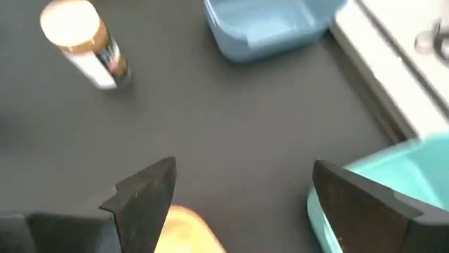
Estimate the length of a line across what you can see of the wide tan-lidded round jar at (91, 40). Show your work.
Actual size ≈ 5.5 cm
Endpoints: (66, 56), (107, 31)
Size in pixels = √((107 − 66)² + (56 − 31)²) = 48 px
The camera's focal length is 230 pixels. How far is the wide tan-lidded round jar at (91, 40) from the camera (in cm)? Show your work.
Distance from the camera = focal length × actual size ÷ size in pixels = 230 × 5.5 ÷ 48 = 26.4 cm
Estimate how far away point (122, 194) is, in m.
0.067
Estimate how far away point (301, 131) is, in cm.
33.9
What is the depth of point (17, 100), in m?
0.327
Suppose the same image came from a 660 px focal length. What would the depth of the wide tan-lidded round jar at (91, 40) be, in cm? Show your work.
Distance from the camera = focal length × actual size ÷ size in pixels = 660 × 5.5 ÷ 48 = 75.6 cm
